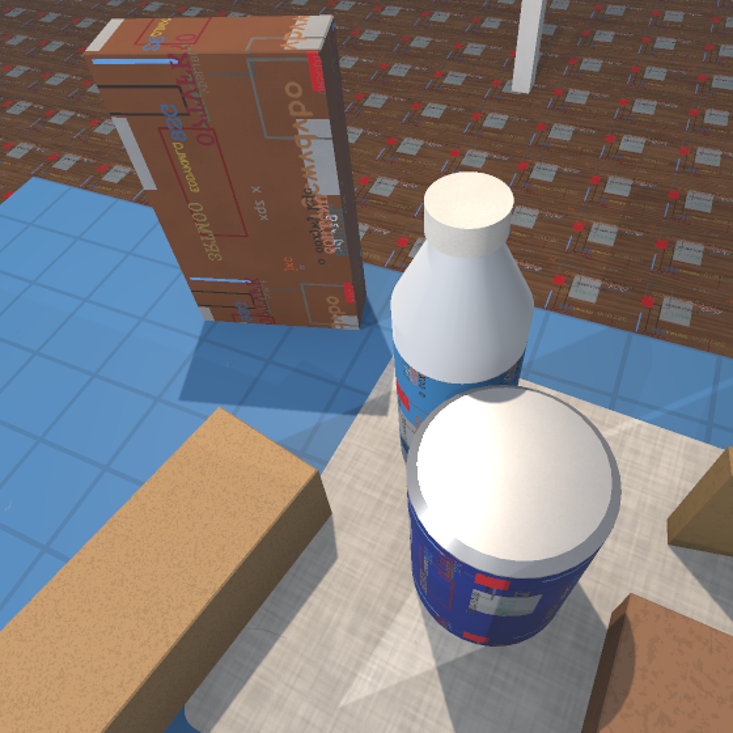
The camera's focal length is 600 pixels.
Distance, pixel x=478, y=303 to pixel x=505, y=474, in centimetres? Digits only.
6.1
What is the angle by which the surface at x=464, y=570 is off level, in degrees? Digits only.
89
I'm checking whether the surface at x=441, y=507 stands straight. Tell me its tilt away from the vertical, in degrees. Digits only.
90
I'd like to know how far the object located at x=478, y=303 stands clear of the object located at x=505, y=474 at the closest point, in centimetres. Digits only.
0.5
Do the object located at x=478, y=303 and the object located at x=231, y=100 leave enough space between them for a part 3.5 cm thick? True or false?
True
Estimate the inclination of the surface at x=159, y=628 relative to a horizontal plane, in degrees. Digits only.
0
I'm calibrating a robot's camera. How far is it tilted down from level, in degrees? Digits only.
53
